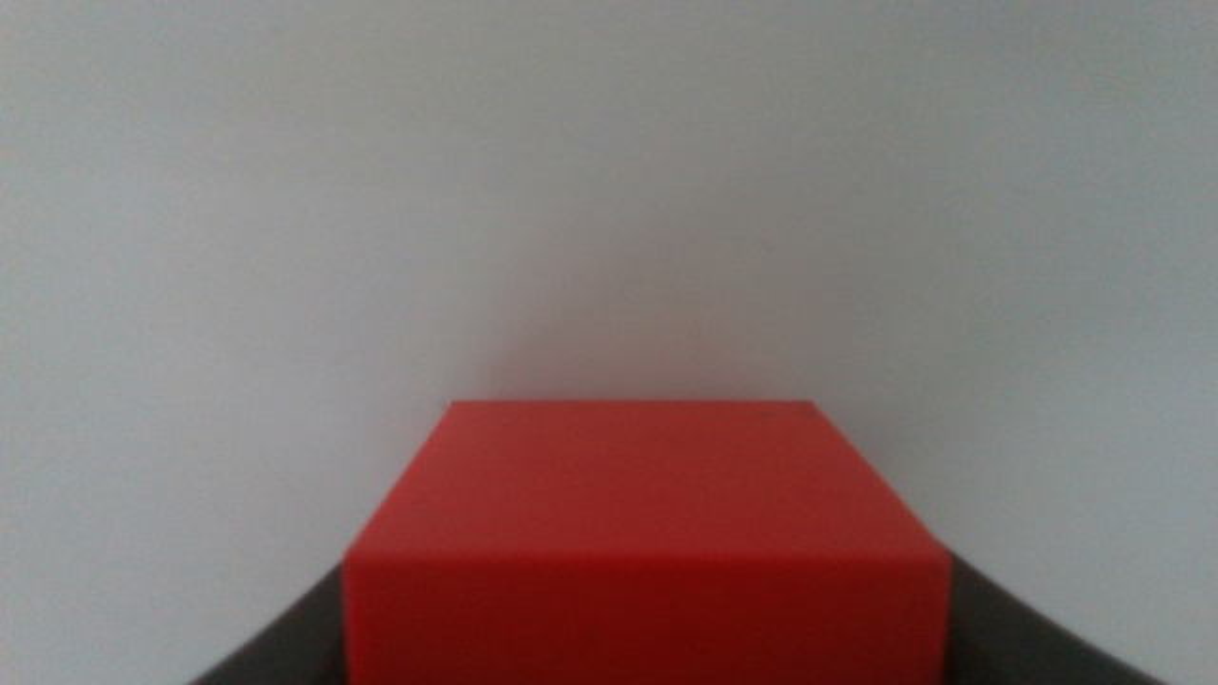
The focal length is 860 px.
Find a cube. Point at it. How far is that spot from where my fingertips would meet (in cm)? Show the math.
Where the fingertips would meet: at (637, 567), depth ≈ 11.9 cm
Cube: at (646, 543), depth ≈ 8.5 cm
Ahead = object depth - fingertip depth = 8.5 - 11.9 = -3.4 cm
Right of the fingertips ≈ 0.0 cm
Down from the fingertips ≈ -1.1 cm
Distance = sqrt(ahead^2 + right^2 + down^2) = sqrt((-3.4)^2 + 0.0^2 + (-1.1)^2) = 3.6 cm
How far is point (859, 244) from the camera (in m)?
0.139
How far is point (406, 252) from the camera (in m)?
0.139
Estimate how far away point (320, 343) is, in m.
0.140
